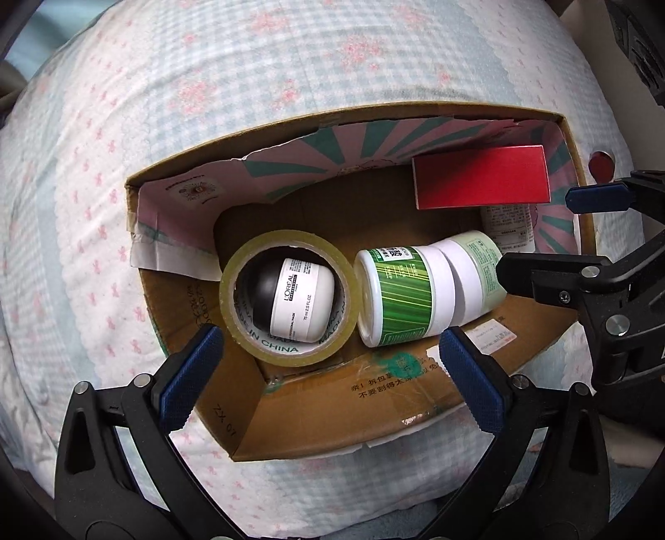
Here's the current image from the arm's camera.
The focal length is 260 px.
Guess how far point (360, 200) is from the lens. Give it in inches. I'd say 7.8 inches.
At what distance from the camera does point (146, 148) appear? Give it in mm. Estimated at 182 millimetres.
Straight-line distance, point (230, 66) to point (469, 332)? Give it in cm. 31.6 centimetres
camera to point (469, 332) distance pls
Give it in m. I'd say 0.171 metres.
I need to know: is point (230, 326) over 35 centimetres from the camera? No
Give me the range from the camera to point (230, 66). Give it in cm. Depth: 18.4 centimetres.
